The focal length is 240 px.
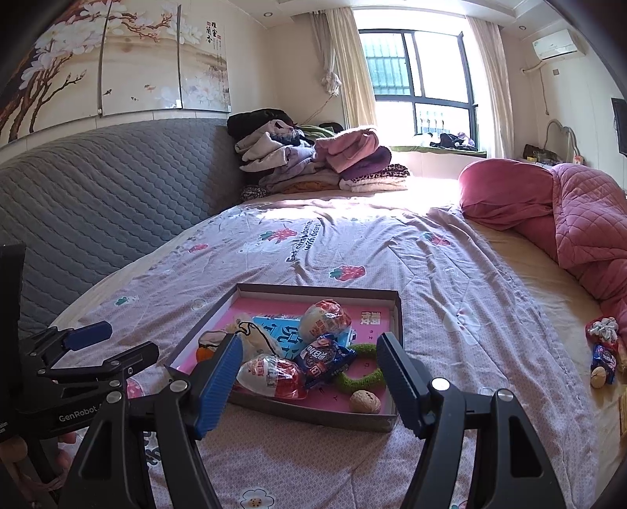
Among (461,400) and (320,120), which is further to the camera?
(320,120)

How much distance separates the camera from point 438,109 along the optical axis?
8.030 ft

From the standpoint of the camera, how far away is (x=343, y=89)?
6.763 ft

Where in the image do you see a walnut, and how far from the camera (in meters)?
[365,401], 0.204 meters

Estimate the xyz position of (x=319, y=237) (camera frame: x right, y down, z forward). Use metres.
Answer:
(0.022, -0.104, 0.669)

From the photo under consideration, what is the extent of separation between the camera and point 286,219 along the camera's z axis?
2.741 feet

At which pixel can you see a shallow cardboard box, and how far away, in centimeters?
(394,298), 37.5 centimeters

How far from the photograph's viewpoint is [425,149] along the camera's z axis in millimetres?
2319

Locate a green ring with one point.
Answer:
(365, 381)

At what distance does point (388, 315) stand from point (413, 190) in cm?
93.4

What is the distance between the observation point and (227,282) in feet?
1.649

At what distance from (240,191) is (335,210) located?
80.7 centimetres

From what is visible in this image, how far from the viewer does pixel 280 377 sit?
230mm

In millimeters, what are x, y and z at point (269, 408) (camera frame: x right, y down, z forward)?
(-45, 144, 228)

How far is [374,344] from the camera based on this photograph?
28.7 centimetres

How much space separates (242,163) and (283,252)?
1.099 meters

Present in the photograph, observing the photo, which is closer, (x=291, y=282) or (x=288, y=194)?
(x=291, y=282)

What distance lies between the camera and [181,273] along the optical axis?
584 mm

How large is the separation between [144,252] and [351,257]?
2.576 feet

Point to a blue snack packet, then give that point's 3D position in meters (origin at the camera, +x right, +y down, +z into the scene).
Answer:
(323,358), at (0.014, 0.094, 0.255)

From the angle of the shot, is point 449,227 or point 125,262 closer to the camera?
point 449,227
